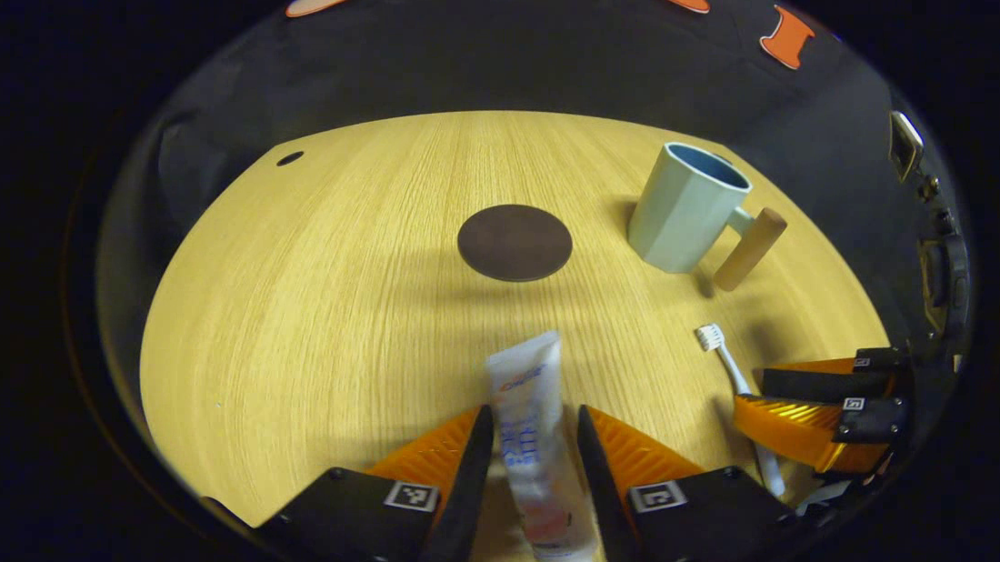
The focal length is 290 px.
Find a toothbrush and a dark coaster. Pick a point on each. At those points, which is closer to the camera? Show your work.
Toothbrush: at (709, 335), depth ≈ 20.8 cm
Dark coaster: at (515, 244), depth ≈ 24.6 cm
Comparison: 20.8 < 24.6
Closer to the camera: toothbrush
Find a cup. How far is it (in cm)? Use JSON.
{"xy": [697, 189], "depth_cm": 18.2}
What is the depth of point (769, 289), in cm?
26.5
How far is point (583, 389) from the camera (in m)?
0.176
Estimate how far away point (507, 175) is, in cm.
31.9
